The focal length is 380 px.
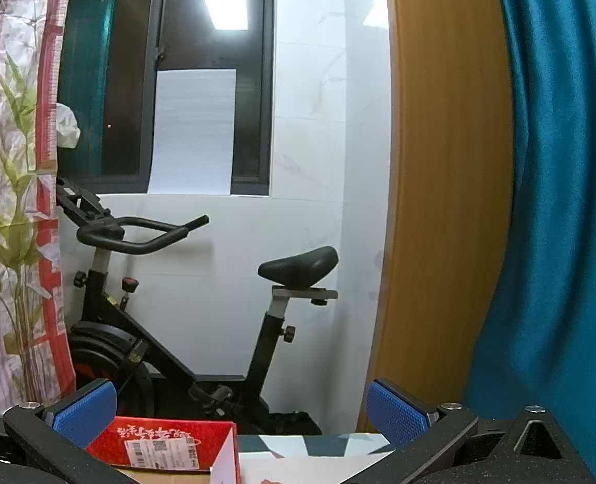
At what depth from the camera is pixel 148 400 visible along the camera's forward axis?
116.1 centimetres

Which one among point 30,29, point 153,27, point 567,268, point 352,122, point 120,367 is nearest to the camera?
point 567,268

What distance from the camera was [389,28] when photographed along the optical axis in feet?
2.719

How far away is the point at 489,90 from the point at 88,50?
162.7cm

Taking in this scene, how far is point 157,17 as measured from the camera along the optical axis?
55.92 inches

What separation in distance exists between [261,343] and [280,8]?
1.262m

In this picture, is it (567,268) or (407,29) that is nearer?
(567,268)

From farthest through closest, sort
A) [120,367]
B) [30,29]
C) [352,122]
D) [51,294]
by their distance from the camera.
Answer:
[352,122] > [120,367] > [51,294] > [30,29]

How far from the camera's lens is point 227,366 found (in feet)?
4.794

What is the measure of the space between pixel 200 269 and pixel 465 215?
38.11 inches

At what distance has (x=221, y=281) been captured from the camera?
56.46 inches

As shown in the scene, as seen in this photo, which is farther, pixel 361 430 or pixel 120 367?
pixel 120 367

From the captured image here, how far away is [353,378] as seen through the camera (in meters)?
1.125

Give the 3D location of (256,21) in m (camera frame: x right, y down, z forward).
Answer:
(-0.141, -0.958, 1.471)

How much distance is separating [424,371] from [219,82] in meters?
1.306

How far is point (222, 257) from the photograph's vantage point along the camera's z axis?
56.20 inches

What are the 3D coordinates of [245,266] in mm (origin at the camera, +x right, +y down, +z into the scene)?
(-195, 93, 1439)

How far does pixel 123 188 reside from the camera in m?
1.466

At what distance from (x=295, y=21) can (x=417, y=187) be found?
0.937 m

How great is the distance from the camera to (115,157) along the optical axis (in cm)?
150.7

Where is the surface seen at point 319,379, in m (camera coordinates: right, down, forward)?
(0.097, 0.559, 1.525)

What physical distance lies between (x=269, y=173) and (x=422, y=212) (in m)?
0.747

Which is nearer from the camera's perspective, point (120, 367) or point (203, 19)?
point (120, 367)
